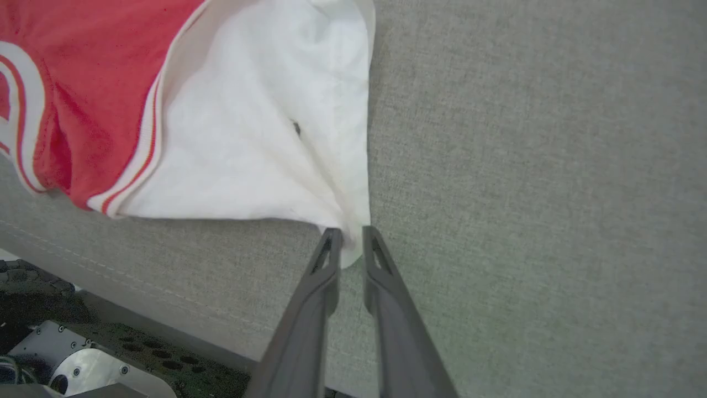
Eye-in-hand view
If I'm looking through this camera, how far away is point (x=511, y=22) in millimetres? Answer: 141
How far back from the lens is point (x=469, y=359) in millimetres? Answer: 127
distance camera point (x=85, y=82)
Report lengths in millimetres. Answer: 156
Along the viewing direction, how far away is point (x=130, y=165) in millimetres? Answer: 156
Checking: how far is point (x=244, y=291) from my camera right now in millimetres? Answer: 156
